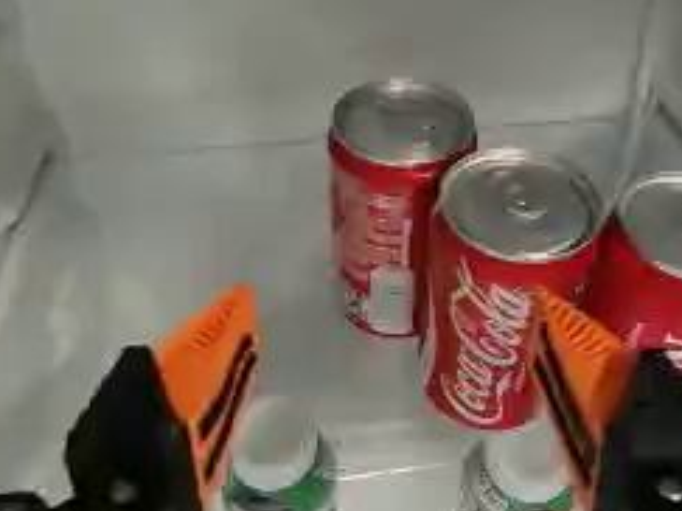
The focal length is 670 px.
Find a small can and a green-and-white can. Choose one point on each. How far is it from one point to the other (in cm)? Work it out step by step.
Small can: pixel (402, 130), depth ≈ 25.0 cm
Green-and-white can: pixel (284, 464), depth ≈ 30.0 cm
Difference across the image ≈ 15.4 cm
Depth difference = 30.0 - 25.0 = 5.0 cm
Total distance = √(difference across the image² + depth difference²) = √(15.4² + 5.0²) = 16.2 cm
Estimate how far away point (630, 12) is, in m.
0.414
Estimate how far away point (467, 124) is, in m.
0.253
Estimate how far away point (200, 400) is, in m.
0.152
